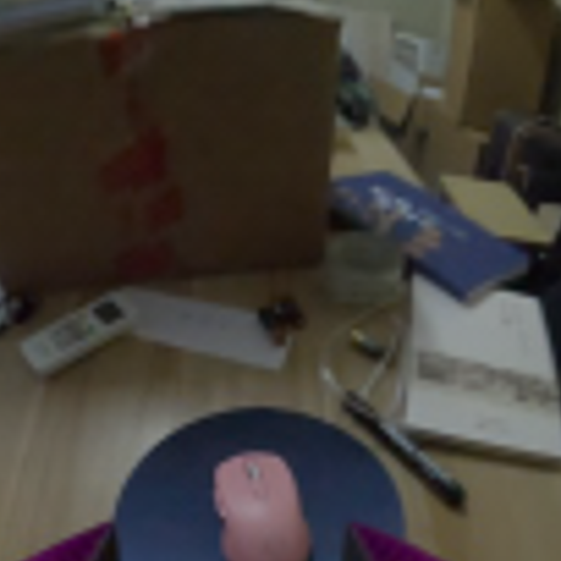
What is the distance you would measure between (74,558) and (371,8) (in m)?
3.939

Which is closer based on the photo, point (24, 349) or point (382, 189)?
point (24, 349)

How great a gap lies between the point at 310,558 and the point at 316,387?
17.6 cm

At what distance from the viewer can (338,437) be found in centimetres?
40.6

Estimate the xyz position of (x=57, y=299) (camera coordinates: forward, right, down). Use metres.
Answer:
(0.550, -0.273, 0.018)

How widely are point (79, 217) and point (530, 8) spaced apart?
2068 millimetres

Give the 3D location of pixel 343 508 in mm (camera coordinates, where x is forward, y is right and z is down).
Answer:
(350, 54, 178)

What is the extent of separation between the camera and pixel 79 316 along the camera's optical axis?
1.639 ft

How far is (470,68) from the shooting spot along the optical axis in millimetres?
1830

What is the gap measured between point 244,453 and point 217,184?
289mm

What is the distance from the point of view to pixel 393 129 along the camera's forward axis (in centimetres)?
285.2

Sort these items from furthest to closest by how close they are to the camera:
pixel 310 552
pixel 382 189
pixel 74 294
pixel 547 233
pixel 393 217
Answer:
1. pixel 547 233
2. pixel 382 189
3. pixel 393 217
4. pixel 74 294
5. pixel 310 552

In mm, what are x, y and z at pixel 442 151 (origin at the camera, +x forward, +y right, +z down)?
(2301, 833, -672)

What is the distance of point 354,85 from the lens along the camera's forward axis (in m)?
1.137

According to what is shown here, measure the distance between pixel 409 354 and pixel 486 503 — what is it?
17.3cm

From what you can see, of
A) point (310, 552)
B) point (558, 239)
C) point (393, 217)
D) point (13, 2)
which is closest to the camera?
point (310, 552)

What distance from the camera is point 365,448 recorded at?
0.397 metres

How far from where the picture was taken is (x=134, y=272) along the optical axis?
566 millimetres

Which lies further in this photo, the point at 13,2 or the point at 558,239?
the point at 558,239

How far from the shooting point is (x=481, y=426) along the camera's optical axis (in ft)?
1.327

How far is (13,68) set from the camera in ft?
1.281

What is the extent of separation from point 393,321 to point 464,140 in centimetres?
177.9

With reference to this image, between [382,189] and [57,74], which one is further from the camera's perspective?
[382,189]
